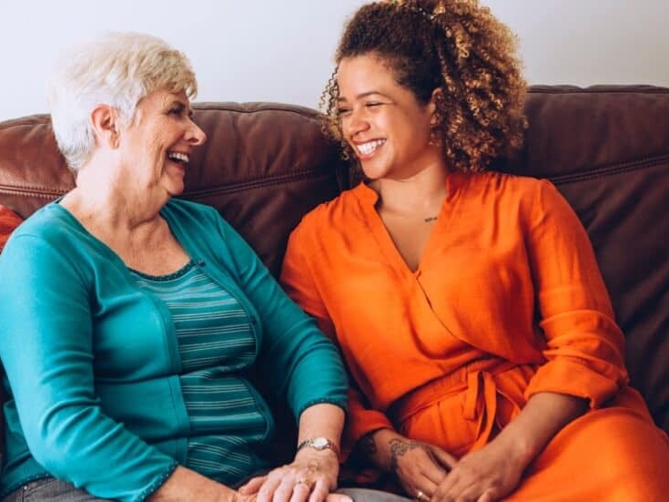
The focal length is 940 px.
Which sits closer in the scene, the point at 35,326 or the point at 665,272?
the point at 35,326

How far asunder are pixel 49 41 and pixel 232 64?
414 mm

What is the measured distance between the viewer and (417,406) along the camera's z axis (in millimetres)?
1729

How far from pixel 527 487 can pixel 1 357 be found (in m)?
0.87

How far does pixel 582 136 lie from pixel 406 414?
698 millimetres

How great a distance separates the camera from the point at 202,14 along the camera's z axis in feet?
6.96

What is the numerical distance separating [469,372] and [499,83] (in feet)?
1.88

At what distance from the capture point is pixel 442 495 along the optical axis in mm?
1530

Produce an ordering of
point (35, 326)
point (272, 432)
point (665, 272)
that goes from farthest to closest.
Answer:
point (665, 272) > point (272, 432) > point (35, 326)

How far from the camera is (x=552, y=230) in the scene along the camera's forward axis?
175 centimetres

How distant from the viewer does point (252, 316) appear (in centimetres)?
164

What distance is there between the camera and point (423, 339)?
5.61 ft

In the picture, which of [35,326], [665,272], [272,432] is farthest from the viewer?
[665,272]

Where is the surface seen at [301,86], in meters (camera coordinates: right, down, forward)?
(-0.08, -0.39, 2.21)

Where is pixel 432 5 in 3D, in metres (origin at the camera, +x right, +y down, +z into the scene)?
(0.19, -0.48, 1.83)

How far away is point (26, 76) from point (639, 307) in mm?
1403

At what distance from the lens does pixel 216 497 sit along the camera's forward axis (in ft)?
4.57

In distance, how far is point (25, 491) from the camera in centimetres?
142

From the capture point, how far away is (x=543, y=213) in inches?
69.5

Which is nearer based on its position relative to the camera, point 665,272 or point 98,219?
point 98,219

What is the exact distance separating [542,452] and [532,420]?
58 millimetres

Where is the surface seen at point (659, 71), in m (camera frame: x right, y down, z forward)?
(0.80, -0.44, 2.37)
